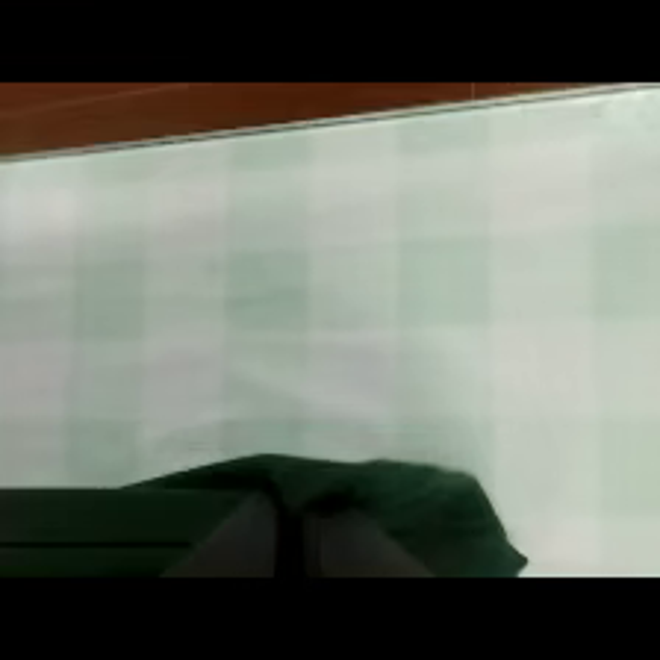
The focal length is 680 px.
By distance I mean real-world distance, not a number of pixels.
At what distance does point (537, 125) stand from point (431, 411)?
137 mm

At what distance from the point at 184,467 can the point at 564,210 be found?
20.6 centimetres

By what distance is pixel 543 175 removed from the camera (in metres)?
0.295

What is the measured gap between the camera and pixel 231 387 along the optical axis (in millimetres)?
314

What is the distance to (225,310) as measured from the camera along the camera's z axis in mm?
319

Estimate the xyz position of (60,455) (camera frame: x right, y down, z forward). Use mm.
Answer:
(-112, 44, 334)

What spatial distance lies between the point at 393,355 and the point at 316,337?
36 millimetres

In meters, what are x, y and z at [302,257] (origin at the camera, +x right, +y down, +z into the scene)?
(0.007, -0.051, 0.314)

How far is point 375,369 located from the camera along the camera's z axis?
299 mm

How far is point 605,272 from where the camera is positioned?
28.3 cm

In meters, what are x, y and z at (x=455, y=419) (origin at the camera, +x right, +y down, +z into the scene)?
(0.072, 0.023, 0.289)

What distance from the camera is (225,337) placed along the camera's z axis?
0.317m

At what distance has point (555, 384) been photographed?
28.1 cm

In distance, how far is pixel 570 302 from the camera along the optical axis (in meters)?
0.285

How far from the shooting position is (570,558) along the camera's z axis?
27.4 cm

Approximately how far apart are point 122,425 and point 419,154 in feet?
0.619

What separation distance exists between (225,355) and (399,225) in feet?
0.326

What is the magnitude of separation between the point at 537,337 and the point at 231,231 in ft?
0.484
